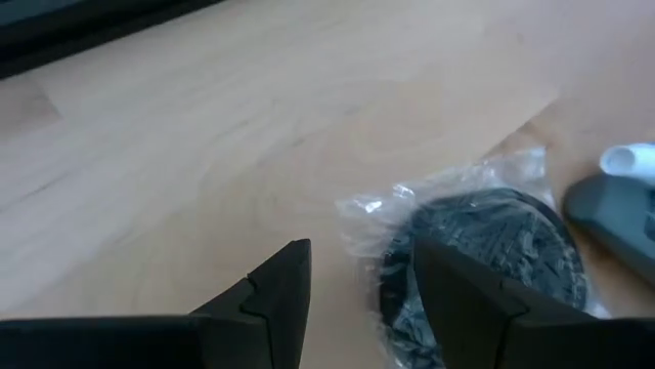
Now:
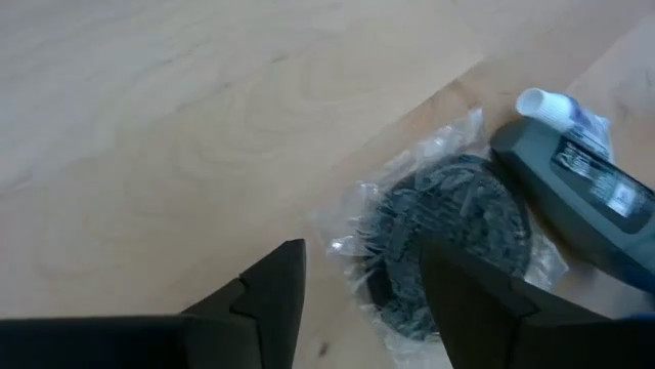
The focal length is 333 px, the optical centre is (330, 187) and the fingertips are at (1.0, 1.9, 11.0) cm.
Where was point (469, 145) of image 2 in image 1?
[525, 182]
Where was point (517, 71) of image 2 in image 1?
[594, 111]
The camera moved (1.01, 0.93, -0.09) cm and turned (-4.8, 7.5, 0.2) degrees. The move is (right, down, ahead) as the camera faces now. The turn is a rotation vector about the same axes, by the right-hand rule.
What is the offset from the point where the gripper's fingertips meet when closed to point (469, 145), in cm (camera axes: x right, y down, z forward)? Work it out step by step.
Match in image 1: (525, 182)
Lens distortion: too large to triangulate
Estimated depth ≈ 17.0 cm
Right of the camera = (x - centre x) * depth / focal length = (469 - 330) * 17.0 / 333 = 7.1 cm
Down from the camera = (y - centre y) * depth / focal length = (145 - 187) * 17.0 / 333 = -2.1 cm
From the fingertips = (right, down, depth) - fingertips = (7.1, -2.1, 17.0) - (1.0, 1.9, 11.0) = (6.1, -4.0, 6.0) cm
Between the fingers? no
